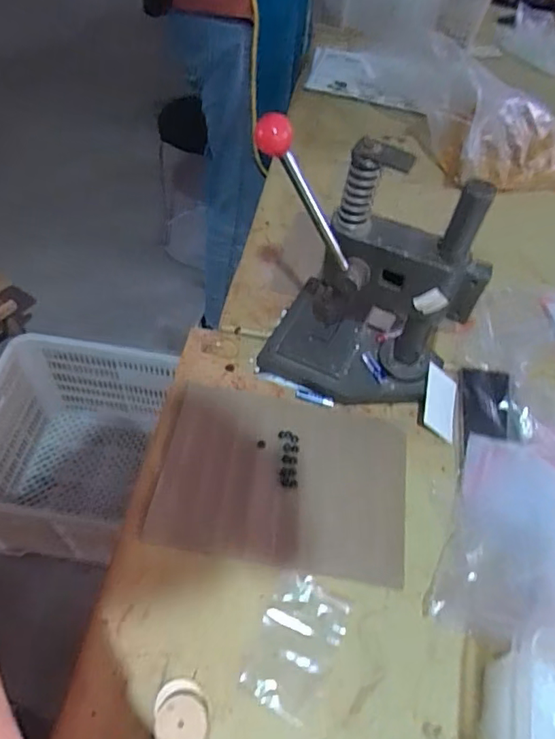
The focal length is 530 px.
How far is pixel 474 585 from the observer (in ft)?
1.79

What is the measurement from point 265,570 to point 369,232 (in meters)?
0.38

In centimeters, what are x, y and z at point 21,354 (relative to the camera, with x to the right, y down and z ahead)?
(-62.5, -3.7, 129.6)

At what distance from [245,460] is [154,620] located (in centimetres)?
19.6

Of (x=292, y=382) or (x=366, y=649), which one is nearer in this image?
(x=366, y=649)

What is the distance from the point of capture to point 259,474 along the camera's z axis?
0.63 meters

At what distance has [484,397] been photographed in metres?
0.71

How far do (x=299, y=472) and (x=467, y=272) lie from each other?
290mm

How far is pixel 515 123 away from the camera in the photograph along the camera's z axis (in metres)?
0.94

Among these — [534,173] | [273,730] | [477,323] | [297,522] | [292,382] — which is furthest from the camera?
[534,173]

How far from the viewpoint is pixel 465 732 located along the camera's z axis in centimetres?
48.1

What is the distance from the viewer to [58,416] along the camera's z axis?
1.44 meters

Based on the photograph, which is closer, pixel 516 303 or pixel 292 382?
pixel 292 382

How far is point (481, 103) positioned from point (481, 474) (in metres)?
0.63

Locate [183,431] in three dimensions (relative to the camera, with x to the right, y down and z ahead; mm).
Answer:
(-114, 76, 644)

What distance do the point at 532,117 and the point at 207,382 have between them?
765 mm

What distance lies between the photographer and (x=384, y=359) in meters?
0.71

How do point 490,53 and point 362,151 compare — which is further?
point 490,53

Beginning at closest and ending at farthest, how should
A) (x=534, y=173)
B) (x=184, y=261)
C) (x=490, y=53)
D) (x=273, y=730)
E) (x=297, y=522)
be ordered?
1. (x=273, y=730)
2. (x=297, y=522)
3. (x=534, y=173)
4. (x=490, y=53)
5. (x=184, y=261)

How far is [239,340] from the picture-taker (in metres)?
0.74

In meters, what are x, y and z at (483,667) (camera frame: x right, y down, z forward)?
(0.197, 0.285, 0.507)

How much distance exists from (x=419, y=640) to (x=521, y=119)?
0.88 meters

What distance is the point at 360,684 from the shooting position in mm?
497
